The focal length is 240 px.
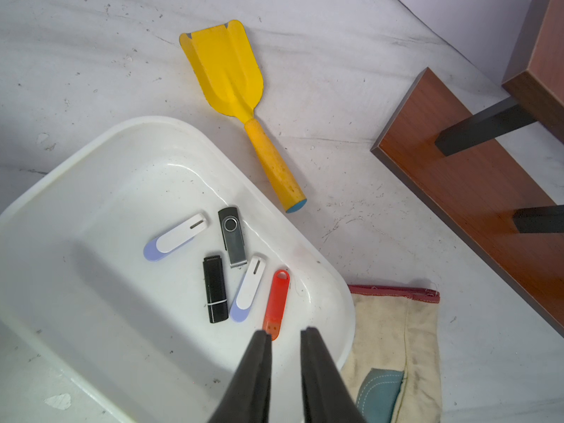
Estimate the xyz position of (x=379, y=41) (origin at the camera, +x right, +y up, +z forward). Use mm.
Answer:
(138, 224, 330)

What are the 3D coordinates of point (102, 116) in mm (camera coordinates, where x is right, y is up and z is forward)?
(-173, 86, 229)

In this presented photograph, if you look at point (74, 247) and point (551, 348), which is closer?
point (74, 247)

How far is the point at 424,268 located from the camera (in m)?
0.303

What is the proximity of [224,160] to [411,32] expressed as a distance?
35.7 cm

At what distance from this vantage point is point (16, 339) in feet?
0.633

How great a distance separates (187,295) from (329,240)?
6.23 inches

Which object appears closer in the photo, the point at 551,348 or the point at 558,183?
the point at 551,348

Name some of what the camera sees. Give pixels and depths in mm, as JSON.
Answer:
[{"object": "canvas glove", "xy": [393, 348], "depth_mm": 267}, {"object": "yellow trowel", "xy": [233, 73], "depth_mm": 257}, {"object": "storage box", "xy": [71, 205], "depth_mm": 204}]

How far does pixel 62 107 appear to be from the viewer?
0.726ft

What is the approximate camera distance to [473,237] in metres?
0.310

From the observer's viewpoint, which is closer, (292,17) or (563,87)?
(563,87)

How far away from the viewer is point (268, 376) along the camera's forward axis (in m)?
0.084

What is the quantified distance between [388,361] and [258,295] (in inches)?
6.40

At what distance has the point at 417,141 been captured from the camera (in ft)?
0.998

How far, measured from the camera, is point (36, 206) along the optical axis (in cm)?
17.4

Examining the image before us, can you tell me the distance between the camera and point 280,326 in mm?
241

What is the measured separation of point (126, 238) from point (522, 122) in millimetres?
393
